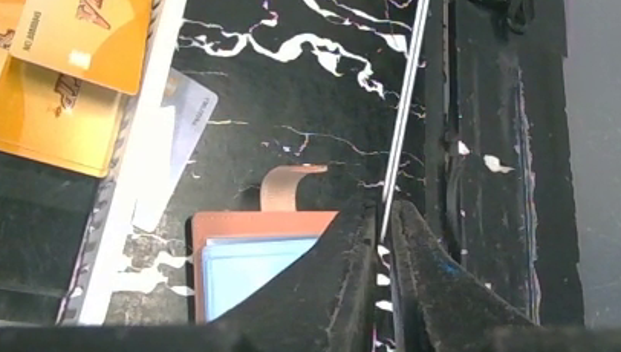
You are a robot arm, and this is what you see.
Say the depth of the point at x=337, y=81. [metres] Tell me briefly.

Around 0.420 m.

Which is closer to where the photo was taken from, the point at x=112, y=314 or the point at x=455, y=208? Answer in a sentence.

I'd say the point at x=112, y=314.

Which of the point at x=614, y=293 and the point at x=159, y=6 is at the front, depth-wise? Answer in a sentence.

The point at x=159, y=6 is nearer the lens.

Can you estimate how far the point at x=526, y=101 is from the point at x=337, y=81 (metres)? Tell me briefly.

Straight line: 0.180 m.

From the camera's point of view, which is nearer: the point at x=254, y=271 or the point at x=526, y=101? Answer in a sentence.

The point at x=254, y=271 is nearer the lens.

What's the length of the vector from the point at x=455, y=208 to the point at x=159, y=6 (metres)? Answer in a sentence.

The distance is about 0.234 m.

